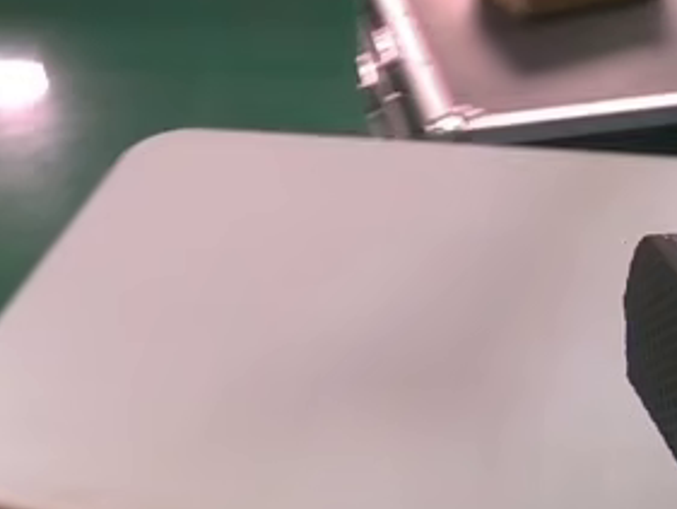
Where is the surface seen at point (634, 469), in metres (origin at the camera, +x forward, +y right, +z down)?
(0.554, 0.148, 0.108)

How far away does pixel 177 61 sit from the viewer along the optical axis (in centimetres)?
294.3

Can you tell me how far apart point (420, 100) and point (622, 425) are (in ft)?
2.856

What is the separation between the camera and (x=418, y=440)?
22.46 inches

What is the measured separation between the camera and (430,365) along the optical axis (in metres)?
0.615

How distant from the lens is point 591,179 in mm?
760

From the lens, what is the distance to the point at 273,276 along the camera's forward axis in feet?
2.259

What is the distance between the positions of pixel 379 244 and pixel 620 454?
21.7 cm

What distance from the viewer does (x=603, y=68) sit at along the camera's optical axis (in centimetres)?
142.5

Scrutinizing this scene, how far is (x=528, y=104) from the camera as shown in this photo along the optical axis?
1353mm

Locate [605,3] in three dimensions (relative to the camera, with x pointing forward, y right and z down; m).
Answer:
(1.590, 0.391, -0.373)

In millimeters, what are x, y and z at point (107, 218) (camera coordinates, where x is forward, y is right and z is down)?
(751, -169, -27)

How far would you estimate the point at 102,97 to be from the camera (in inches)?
108.60

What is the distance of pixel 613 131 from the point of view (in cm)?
137.1

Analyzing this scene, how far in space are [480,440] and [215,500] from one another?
144mm
